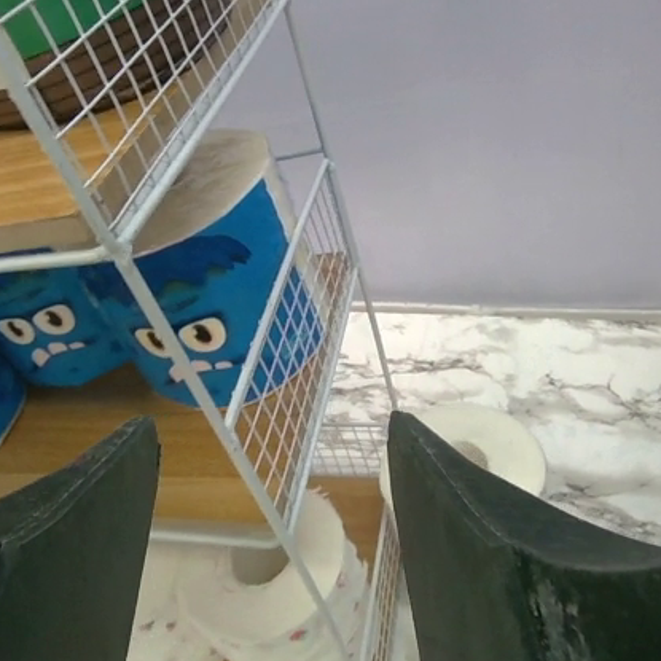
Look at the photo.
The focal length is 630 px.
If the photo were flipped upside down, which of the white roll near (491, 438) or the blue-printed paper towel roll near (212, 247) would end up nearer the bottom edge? the blue-printed paper towel roll
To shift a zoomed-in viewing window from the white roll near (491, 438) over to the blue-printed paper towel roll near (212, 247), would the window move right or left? left
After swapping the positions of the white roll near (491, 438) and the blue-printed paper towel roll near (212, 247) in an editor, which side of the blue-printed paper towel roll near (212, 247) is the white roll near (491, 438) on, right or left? left
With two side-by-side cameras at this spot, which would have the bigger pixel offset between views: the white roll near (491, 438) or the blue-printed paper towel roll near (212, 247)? the blue-printed paper towel roll
